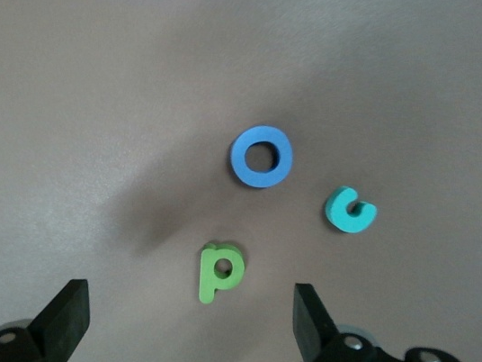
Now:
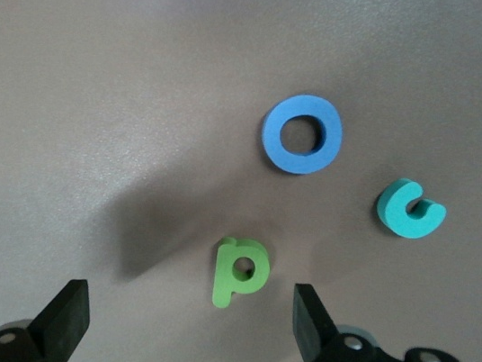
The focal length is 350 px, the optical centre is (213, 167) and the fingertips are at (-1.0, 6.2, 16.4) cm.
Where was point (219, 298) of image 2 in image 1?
[204, 295]
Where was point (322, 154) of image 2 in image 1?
[278, 171]
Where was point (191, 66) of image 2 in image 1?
[171, 107]
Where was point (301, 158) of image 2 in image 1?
[263, 174]
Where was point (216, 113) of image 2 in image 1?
[193, 143]
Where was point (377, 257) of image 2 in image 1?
[329, 251]
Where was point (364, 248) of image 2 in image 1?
[317, 244]
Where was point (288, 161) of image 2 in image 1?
[252, 178]
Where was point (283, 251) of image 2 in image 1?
[254, 252]
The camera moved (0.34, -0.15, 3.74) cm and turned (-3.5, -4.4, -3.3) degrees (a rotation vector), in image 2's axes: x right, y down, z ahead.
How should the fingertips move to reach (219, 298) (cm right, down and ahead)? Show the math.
In image 1: (204, 295)
Lens distortion: small
Corrected for the turn = (204, 295) rotated by (3.5, 4.4, 3.3) degrees = (224, 271)
Parallax in y = 271 - 298 = -27 px
Pixels from centre = 271 - 167 = 104 px
Depth = (focal length * move down - pixels from centre * move ahead) / parallax = (350 * (-0.15) - 104 * 3.74) / (-27) = (-52.5 - 388.96) / (-27) = -441.46 / (-27) = 16.4 cm
Right of the camera = (x - centre x) * depth / focal length = (219 - 213) * 16.4 / 350 = 0.3 cm
Down from the camera = (y - centre y) * depth / focal length = (298 - 167) * 16.4 / 350 = 6.1 cm
From the fingertips = (right, down, depth) - fingertips = (0.3, 6.1, 16.4) - (-1.0, 6.2, 16.4) = (1.3, -0.1, 0.0) cm
Between the fingers? yes
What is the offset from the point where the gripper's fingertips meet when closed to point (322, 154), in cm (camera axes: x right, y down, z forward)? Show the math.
In image 1: (278, 171)
Lens distortion: small
Corrected for the turn = (278, 171) rotated by (3.5, 4.4, 3.3) degrees = (307, 154)
Parallax in x = 307 - 322 = -15 px
Pixels from centre = 307 - 213 = 94 px
Depth = (focal length * move right - pixels from centre * move ahead) / parallax = (350 * 0.34 - 94 * 3.74) / (-15) = (119 - 351.56) / (-15) = -232.56 / (-15) = 15.5 cm
Right of the camera = (x - centre x) * depth / focal length = (322 - 213) * 15.5 / 350 = 4.8 cm
Down from the camera = (y - centre y) * depth / focal length = (154 - 167) * 15.5 / 350 = -0.6 cm
From the fingertips = (right, down, depth) - fingertips = (4.8, -0.6, 15.5) - (-1.0, 6.2, 16.4) = (5.8, -6.8, -0.9) cm
Between the fingers? no
